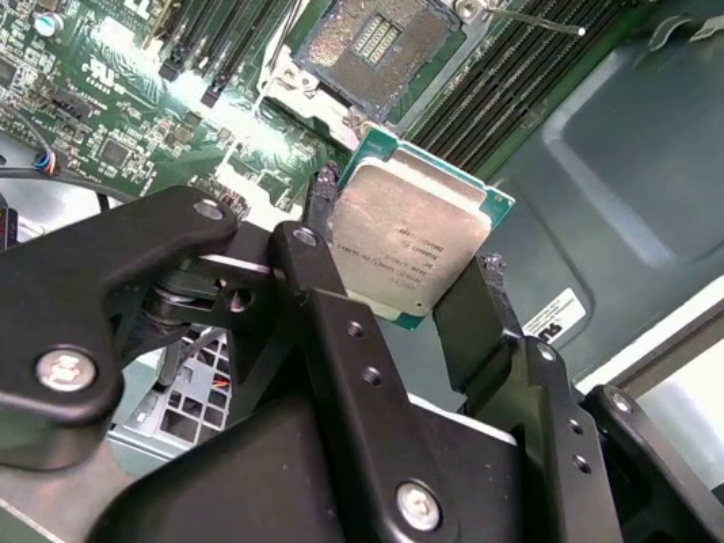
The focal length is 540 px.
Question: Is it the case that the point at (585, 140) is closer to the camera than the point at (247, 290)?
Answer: No

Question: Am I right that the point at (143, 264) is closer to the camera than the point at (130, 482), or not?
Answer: No

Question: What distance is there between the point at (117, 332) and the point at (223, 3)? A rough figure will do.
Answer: 19 centimeters

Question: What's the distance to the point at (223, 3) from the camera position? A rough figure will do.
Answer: 23 centimeters

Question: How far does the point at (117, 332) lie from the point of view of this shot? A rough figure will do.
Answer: 9 centimeters

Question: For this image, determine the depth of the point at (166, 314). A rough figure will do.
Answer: 10 centimeters

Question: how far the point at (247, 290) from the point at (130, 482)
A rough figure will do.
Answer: 5 centimeters

